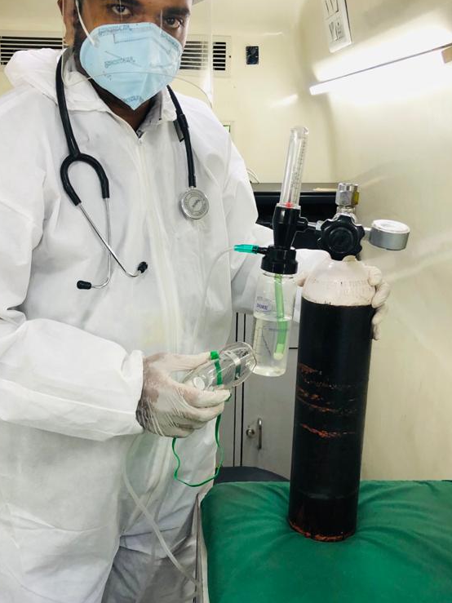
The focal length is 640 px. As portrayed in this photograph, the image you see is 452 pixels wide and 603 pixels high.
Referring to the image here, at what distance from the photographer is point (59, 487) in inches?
51.3

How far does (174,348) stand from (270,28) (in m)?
1.99

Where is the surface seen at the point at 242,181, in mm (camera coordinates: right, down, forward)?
(44, -315, 1686)

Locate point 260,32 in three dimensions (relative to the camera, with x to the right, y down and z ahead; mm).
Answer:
(154, -1204, 2870)

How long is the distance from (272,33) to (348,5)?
734mm

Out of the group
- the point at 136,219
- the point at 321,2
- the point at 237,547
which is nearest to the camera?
the point at 237,547

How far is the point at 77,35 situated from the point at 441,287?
113cm

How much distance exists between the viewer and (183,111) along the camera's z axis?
1606mm

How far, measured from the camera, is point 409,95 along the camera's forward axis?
76.3 inches

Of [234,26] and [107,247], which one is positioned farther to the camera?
[234,26]

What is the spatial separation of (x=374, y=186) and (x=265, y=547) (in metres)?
1.58

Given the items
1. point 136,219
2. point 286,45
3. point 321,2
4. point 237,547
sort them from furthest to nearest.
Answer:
point 286,45 → point 321,2 → point 136,219 → point 237,547

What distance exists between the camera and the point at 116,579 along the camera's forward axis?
1.58 metres

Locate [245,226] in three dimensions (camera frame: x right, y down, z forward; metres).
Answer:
(0.05, -0.20, 1.69)

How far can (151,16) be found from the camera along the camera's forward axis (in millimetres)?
1297

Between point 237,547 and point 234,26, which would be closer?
point 237,547

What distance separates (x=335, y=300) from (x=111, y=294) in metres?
0.49

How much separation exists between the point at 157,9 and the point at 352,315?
0.75 m

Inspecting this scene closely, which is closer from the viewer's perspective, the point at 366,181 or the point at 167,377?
the point at 167,377

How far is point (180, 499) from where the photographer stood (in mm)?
1576

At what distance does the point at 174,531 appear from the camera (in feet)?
5.22

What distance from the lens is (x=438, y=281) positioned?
180cm

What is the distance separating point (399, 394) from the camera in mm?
2173
